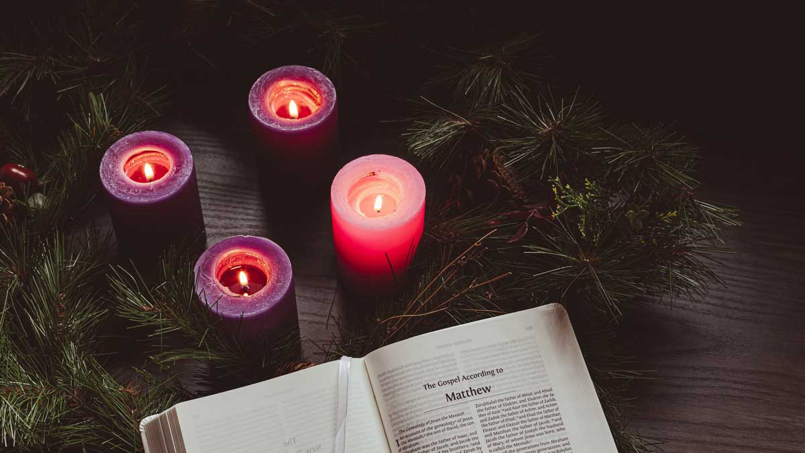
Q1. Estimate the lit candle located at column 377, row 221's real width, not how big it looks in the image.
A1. 3 in

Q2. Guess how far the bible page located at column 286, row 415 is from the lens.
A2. 34 in

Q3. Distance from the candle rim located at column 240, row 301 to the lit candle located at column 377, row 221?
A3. 5 in

